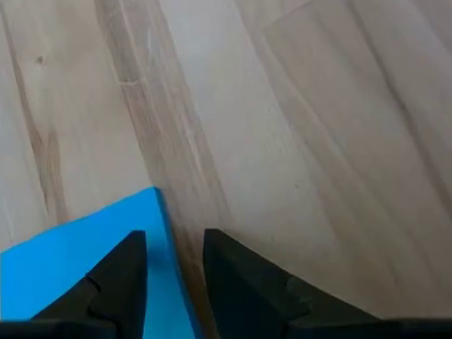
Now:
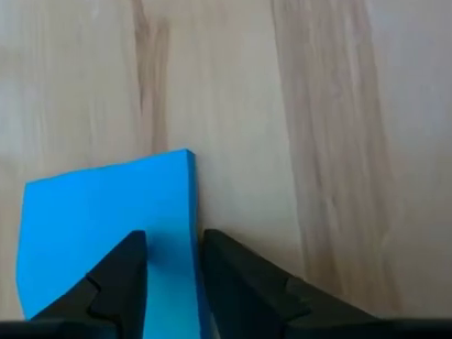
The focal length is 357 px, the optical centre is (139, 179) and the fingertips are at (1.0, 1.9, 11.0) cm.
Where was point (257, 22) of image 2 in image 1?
[121, 127]
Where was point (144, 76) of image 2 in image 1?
[44, 178]
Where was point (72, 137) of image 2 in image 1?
out of view
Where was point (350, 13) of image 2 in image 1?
[184, 112]
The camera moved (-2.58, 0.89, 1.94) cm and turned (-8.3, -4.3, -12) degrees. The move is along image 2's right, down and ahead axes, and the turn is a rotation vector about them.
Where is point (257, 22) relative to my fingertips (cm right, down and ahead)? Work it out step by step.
In image 1: (121, 127)
Lens distortion: small
With the camera's turn undone = (121, 127) rotated by (8.3, 4.3, 12) degrees = (165, 73)
Disparity in x = 165 - 257 = -92 px
Pixels from centre = 165 - 139 = 26 px
Depth = (focal length * move right - pixels from centre * move ahead) / disparity = (357 * (-2.58) - 26 * 1.94) / (-92) = (-921.06 - 50.44) / (-92) = -971.5 / (-92) = 10.6 cm
Right of the camera = (x - centre x) * depth / focal length = (257 - 139) * 10.6 / 357 = 3.5 cm
Down from the camera = (y - centre y) * depth / focal length = (22 - 179) * 10.6 / 357 = -4.7 cm
Offset = (right, down, depth) - fingertips = (3.5, -4.7, 10.6) - (1.0, 1.9, 11.0) = (2.5, -6.6, -0.4) cm
Between the fingers? no
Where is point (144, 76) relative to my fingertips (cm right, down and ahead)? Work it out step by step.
In image 1: (44, 178)
Lens distortion: small
With the camera's turn undone = (44, 178) rotated by (8.3, 4.3, 12) degrees = (79, 110)
Disparity in x = 79 - 144 = -65 px
Pixels from centre = 79 - 139 = -60 px
Depth = (focal length * move right - pixels from centre * move ahead) / disparity = (357 * (-2.58) - (-60) * 1.94) / (-65) = (-921.06 - (-116.4)) / (-65) = -804.66 / (-65) = 12.4 cm
Right of the camera = (x - centre x) * depth / focal length = (144 - 139) * 12.4 / 357 = 0.2 cm
Down from the camera = (y - centre y) * depth / focal length = (76 - 179) * 12.4 / 357 = -3.6 cm
Offset = (right, down, depth) - fingertips = (0.2, -3.6, 12.4) - (1.0, 1.9, 11.0) = (-0.8, -5.5, 1.4) cm
Between the fingers? no
